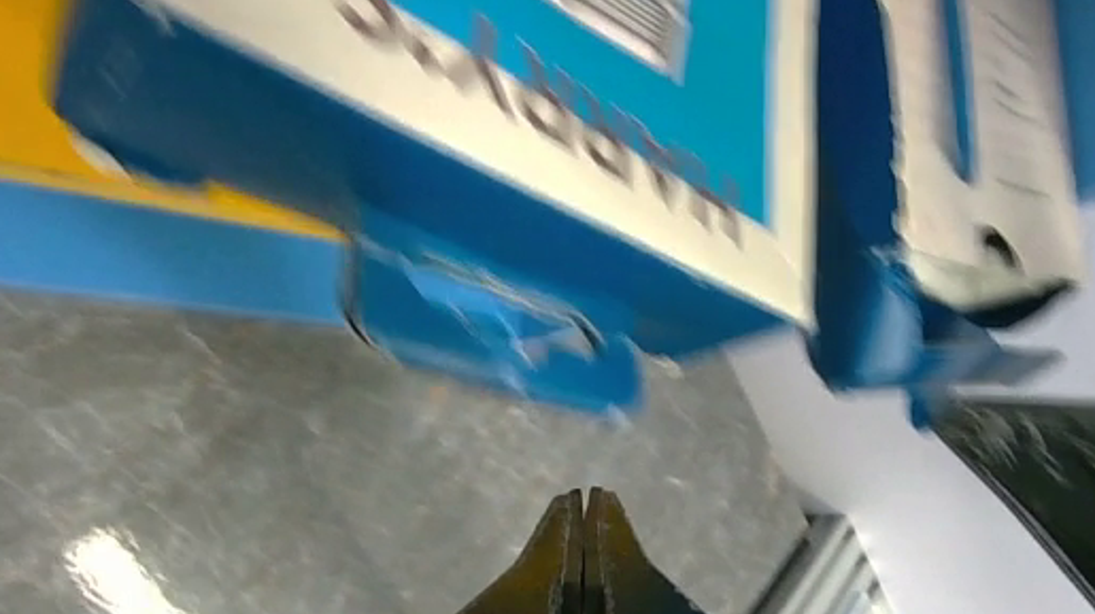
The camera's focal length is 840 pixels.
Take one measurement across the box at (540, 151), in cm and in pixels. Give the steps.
True size ~ 11.4 cm
Edges: (103, 151), (809, 151)
Apparent size = 809 - 103 = 706 px
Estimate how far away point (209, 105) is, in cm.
9.7
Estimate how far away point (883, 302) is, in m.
0.196
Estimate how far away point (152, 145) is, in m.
0.105
